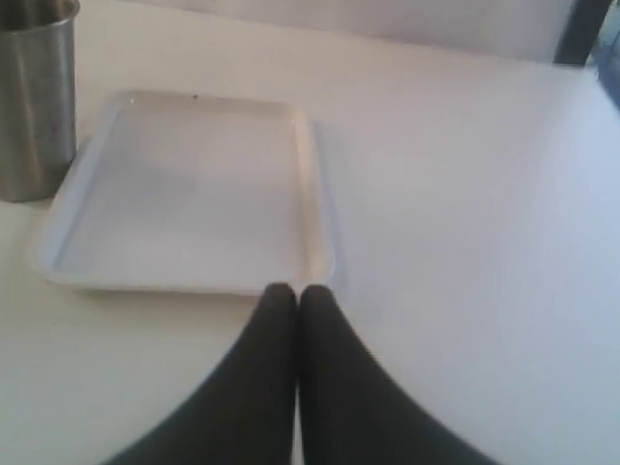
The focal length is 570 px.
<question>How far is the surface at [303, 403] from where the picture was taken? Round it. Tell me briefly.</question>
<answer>Around 10 centimetres.</answer>
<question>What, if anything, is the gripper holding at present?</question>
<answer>The gripper does not appear to be holding anything.</answer>
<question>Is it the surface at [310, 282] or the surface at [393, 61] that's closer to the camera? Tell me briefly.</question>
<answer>The nearer one is the surface at [310, 282].</answer>
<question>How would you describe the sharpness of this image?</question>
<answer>Soft and somewhat blurry.</answer>
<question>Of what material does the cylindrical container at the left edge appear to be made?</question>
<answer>It appears to be made of metal, possibly stainless steel.</answer>
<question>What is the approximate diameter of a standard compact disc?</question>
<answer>A standard compact disc is approximately 12 centimetres in diameter.</answer>
